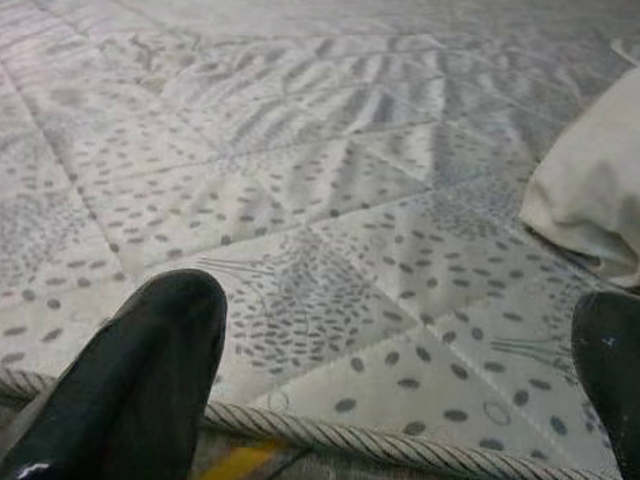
Input: What's the depth to the surface at <591, 33>?
A: 0.82 metres
B: 0.44 metres
Output: A
Input: how far away is the surface at <448, 64> from the camera in this shot
A: 0.26 metres
B: 0.62 metres
C: 0.40 metres
D: 0.17 metres
Output: B
Input: i need the depth for the surface at <58, 298>
A: 0.04 metres
B: 0.07 metres
C: 0.14 metres
D: 0.26 metres
Output: D
